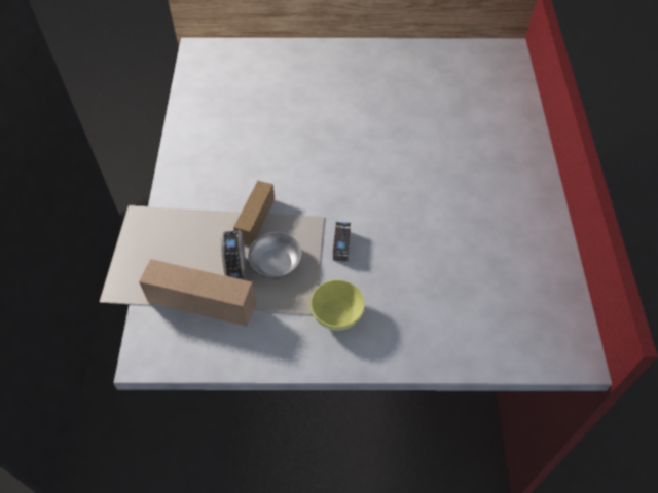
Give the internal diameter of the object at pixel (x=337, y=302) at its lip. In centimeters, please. ~9 centimetres
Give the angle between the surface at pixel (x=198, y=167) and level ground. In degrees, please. ~0 deg
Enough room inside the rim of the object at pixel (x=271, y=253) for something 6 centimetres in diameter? yep
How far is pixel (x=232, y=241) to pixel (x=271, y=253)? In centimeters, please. ~11 centimetres
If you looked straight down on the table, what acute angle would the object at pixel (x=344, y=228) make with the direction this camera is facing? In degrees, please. ~6 deg
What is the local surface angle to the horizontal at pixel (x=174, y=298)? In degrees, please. ~90 deg
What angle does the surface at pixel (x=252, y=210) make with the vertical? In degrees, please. ~89 deg
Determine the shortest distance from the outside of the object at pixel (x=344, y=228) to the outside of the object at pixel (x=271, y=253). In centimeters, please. ~5 centimetres
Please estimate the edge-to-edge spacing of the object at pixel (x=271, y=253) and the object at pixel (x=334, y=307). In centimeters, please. ~6 centimetres
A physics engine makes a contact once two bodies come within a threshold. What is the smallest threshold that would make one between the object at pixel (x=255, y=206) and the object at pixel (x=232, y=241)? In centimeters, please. ~1 centimetre
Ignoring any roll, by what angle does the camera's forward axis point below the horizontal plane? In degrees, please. ~56 deg
